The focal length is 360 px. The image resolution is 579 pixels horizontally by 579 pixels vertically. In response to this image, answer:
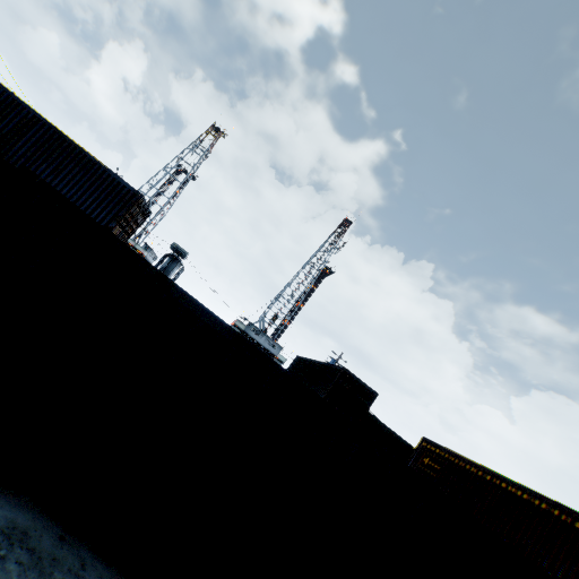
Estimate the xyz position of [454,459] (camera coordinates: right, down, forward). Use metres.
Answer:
(9.32, 9.72, 21.37)

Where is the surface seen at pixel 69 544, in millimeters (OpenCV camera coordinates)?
(-2450, 2836, 3807)

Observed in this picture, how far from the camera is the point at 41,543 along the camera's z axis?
3.55 meters

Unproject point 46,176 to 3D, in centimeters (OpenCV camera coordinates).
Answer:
(-1147, -532, 1629)

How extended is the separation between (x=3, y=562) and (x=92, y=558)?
1.03 meters

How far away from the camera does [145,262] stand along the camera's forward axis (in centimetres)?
462

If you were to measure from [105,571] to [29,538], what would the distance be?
0.92 meters

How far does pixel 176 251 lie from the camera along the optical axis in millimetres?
33389

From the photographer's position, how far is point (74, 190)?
1647 cm

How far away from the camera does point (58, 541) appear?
3735mm

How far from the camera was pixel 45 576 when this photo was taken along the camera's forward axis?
3.27 metres

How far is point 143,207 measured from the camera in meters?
18.0

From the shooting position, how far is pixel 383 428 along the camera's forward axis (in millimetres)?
34310

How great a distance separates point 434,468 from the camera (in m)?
22.0
